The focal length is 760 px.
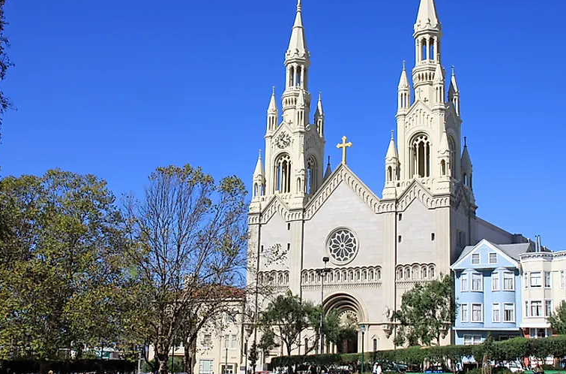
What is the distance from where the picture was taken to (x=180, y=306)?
4497cm

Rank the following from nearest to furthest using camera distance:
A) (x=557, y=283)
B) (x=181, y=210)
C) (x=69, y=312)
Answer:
1. (x=69, y=312)
2. (x=181, y=210)
3. (x=557, y=283)

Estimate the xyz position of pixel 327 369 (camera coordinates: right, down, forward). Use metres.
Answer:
(3.55, 14.56, 60.52)

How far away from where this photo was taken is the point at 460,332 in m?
71.7

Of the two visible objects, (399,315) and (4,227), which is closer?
(4,227)

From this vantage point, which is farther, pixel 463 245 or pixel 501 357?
pixel 463 245

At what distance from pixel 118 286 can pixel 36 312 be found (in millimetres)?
4821

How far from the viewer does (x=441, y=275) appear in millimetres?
74152

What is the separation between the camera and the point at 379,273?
78602mm

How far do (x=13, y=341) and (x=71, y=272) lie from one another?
4.71 m

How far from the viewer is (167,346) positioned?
4480 centimetres

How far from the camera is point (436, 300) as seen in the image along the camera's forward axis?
230ft

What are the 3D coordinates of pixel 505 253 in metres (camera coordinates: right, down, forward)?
(21.28, 6.34, 72.22)

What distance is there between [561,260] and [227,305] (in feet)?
116

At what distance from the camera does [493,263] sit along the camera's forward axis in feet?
235

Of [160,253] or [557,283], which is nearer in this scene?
[160,253]

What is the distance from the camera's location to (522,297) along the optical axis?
2744 inches

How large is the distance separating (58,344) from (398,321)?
41.4m

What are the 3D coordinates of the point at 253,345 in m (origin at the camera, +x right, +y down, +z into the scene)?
(-2.74, 14.82, 70.97)

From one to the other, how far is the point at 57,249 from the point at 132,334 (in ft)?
20.9

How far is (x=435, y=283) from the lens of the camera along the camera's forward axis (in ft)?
234

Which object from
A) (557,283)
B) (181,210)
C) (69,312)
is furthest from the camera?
(557,283)

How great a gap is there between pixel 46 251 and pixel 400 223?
44791 mm
